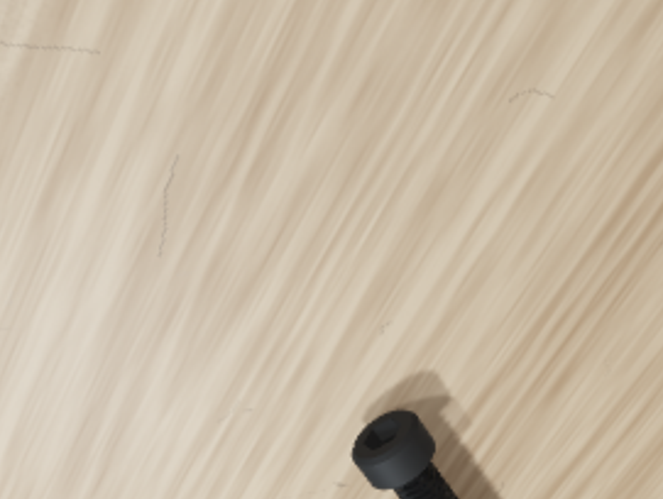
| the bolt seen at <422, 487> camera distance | 9.3 inches |
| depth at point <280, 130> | 8.6 inches |
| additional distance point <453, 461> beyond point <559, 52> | 1.6 inches |
